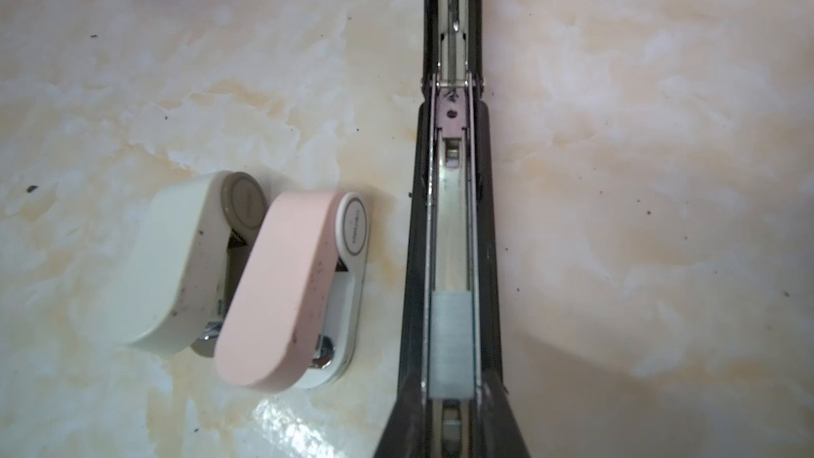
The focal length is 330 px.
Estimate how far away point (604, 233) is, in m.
0.13
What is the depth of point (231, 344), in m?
0.09
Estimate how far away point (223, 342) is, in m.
0.09
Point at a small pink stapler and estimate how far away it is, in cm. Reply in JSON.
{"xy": [288, 330], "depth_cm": 9.2}
